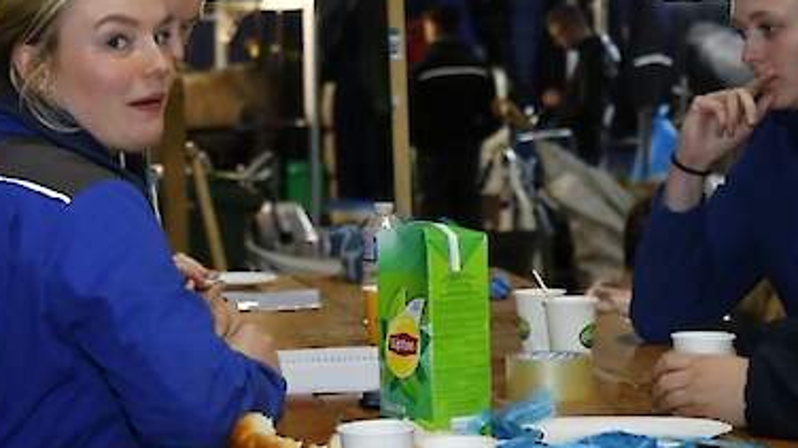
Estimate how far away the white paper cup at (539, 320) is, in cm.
344.7
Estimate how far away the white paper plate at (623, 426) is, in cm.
259.8
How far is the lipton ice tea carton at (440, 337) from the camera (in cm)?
254.7
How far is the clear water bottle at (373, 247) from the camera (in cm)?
475.8
